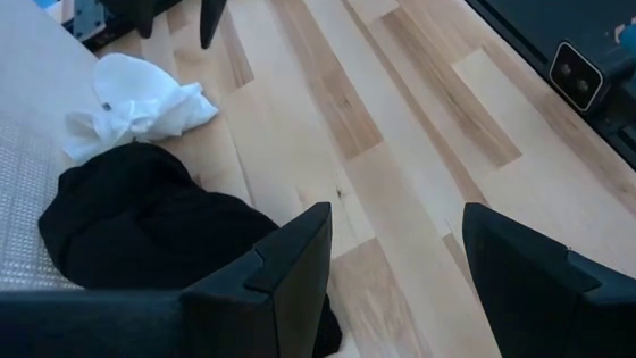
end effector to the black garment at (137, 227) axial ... 12 cm
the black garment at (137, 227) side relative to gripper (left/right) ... left
